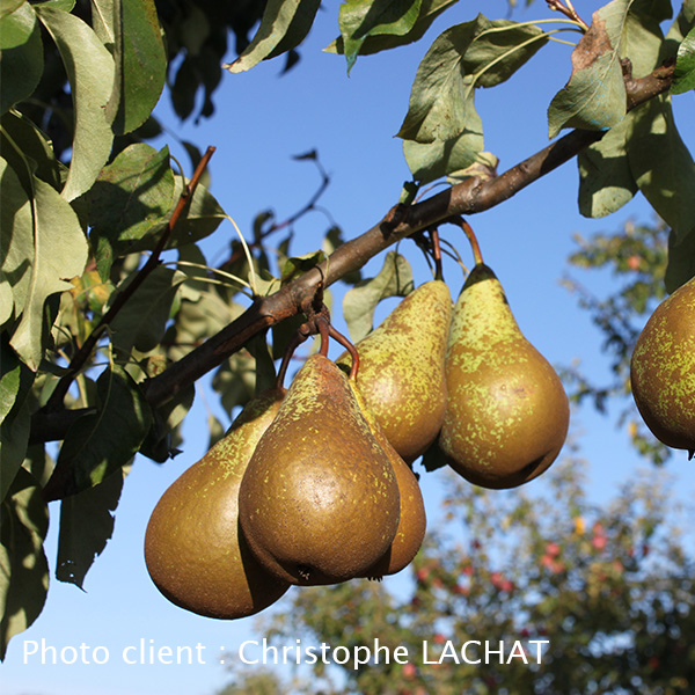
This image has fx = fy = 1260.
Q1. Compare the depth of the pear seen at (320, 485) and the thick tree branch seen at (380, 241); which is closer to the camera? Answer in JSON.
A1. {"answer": "pear"}

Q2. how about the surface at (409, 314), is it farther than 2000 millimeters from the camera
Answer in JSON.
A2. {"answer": false}

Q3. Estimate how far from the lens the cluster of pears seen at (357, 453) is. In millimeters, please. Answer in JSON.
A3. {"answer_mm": 513}

